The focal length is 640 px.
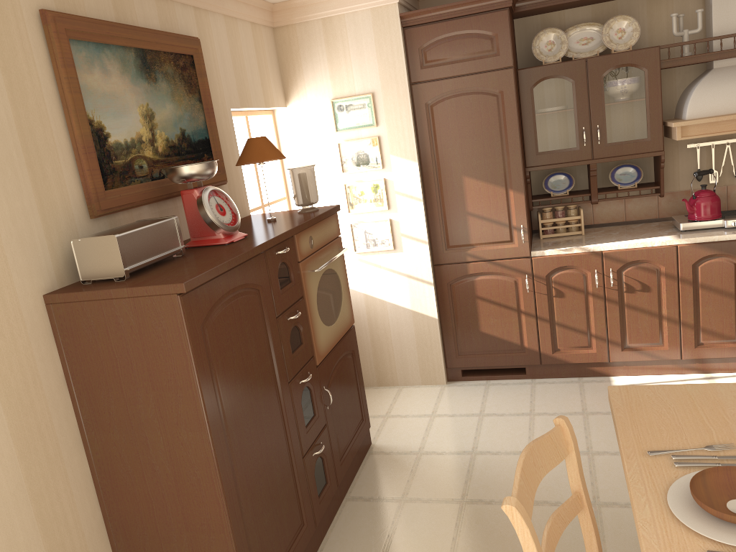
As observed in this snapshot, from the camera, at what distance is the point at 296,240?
2.72 metres

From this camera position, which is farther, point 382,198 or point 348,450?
point 382,198

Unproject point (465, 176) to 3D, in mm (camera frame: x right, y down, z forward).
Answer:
(589, -602, 3852)

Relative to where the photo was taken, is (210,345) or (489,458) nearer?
(210,345)

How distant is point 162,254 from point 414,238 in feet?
6.74

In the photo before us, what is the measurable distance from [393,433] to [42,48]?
2.57m

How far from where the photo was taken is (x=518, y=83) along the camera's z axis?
12.8ft

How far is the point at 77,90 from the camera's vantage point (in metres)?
2.15

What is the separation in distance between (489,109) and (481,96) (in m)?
0.09

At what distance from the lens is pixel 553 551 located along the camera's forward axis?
1623mm

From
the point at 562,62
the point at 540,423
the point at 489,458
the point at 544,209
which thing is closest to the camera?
the point at 489,458

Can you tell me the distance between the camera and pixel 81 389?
2.04 metres

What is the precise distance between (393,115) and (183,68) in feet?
4.57

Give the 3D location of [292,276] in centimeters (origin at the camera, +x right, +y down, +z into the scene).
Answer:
(-31, 0, 267)

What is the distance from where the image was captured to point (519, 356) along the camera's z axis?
4048 millimetres

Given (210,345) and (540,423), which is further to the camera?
(540,423)

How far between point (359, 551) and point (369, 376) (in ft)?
5.65

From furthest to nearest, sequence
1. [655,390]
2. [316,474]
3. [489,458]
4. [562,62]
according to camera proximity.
[562,62], [489,458], [316,474], [655,390]

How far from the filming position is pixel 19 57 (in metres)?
1.97

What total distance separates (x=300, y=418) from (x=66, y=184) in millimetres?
1256

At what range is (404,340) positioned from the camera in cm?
419

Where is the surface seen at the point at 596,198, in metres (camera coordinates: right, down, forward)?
(1.45, -0.49, 4.03)

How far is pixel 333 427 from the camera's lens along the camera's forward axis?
2.98 meters
